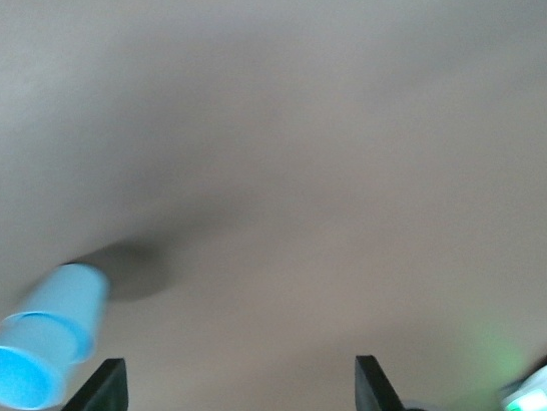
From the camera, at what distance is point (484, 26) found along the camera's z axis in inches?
12.12

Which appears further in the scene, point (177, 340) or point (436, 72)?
point (177, 340)

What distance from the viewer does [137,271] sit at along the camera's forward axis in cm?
41.9

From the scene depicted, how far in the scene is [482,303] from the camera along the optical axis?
46.4 centimetres

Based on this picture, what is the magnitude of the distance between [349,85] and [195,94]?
0.128m

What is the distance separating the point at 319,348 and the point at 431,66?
1.158ft

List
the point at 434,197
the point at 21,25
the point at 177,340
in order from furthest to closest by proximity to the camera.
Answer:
1. the point at 177,340
2. the point at 434,197
3. the point at 21,25

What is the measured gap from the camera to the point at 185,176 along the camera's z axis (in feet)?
1.198

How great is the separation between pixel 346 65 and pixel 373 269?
22.2 centimetres

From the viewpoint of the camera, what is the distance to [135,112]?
33.3 cm

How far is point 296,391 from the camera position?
54.1cm

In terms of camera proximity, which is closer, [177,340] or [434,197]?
[434,197]

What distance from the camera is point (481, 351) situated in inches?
20.11

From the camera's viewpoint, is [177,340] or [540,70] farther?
[177,340]

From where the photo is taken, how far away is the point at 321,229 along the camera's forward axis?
40.1cm

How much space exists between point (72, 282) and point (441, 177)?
0.375 metres

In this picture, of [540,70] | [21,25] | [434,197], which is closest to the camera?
[21,25]

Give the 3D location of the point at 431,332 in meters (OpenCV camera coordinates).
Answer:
(0.201, 0.162, 0.487)

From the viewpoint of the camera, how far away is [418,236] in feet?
1.344

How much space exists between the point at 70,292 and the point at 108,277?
0.198 ft

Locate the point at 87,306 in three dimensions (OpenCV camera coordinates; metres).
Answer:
(-0.179, 0.097, 0.366)

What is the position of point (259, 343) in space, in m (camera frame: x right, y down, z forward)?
(-0.017, 0.176, 0.486)

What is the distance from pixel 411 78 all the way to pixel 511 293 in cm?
30.0
